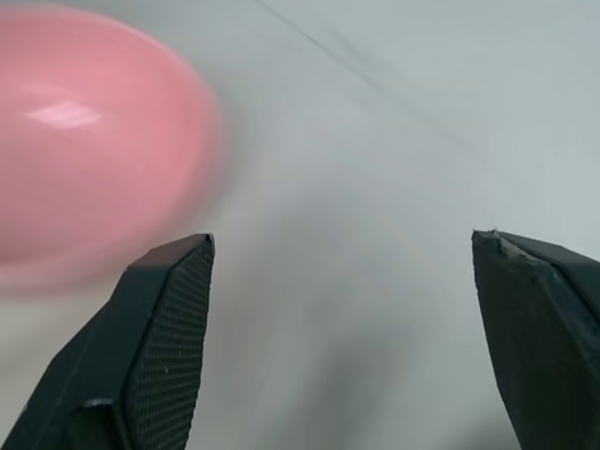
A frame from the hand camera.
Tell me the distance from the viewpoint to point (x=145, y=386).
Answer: 64 mm.
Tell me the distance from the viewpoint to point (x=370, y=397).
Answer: 206 mm.
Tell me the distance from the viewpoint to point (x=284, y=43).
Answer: 335 mm.
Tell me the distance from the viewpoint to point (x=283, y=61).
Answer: 325 mm.
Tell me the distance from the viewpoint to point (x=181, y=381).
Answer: 77 mm.
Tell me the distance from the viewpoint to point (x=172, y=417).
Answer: 73 mm.
